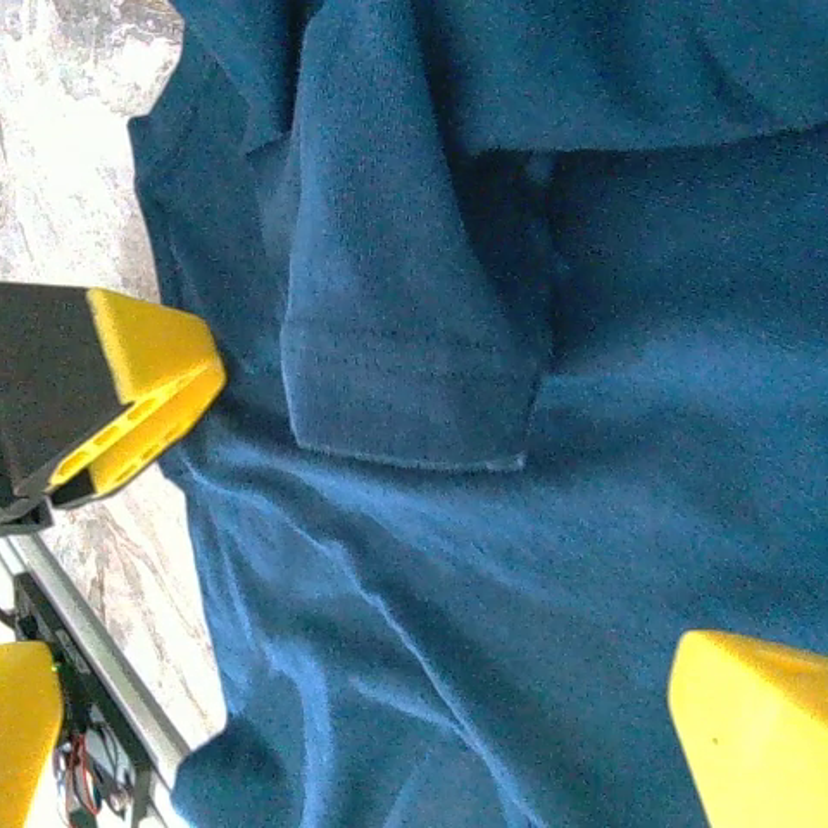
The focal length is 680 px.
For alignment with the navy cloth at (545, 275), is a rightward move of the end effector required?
yes
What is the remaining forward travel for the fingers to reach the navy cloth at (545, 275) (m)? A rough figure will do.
about 0.08 m
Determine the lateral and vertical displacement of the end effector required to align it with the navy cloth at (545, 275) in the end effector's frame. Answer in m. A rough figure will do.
right: 0.04 m / up: 0.04 m
